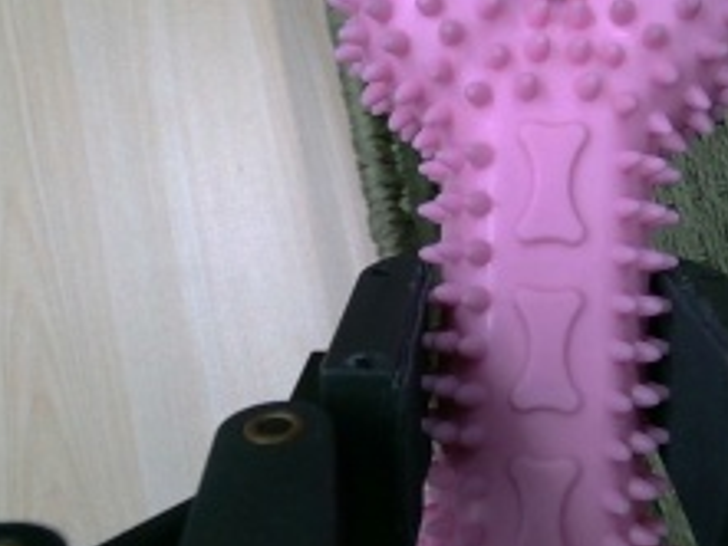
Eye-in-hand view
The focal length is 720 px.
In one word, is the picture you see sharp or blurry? Blurry
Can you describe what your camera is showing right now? A pink rubbery object covered in spikes, with raised bone shapes along it, sits between black gripper jaws above a green textured surface and a pale wood-look surface.
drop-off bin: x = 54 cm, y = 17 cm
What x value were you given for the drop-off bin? The x value for the drop-off bin is 54 cm.
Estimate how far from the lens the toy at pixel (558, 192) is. 7.3cm.
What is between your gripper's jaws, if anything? A pink spiky toy is between the jaws.
